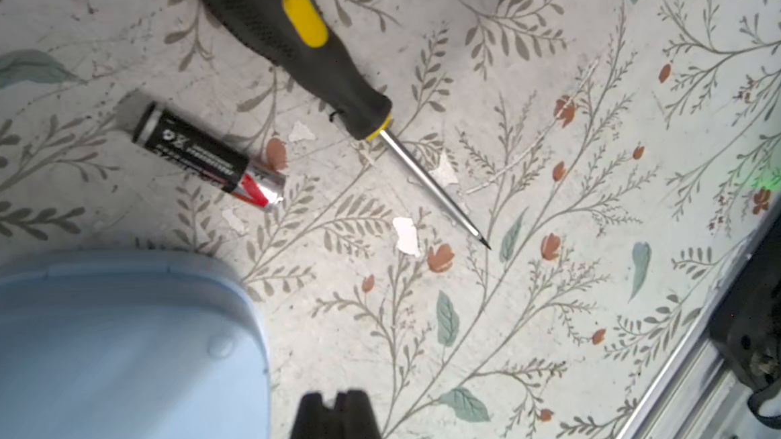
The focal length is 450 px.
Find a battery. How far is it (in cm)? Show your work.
Position in the image: (156, 127)
Endpoints: (118, 107), (283, 196)
Apparent size = sqrt((283 - 118)**2 + (196 - 107)**2) = 187 px
True size ~ 5.6 cm
Distance from the camera = focal length * true size / apparent size = 450 * 5.6 / 187 = 13.5 cm
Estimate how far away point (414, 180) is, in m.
0.17
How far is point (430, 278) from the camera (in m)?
0.18
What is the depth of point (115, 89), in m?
0.14
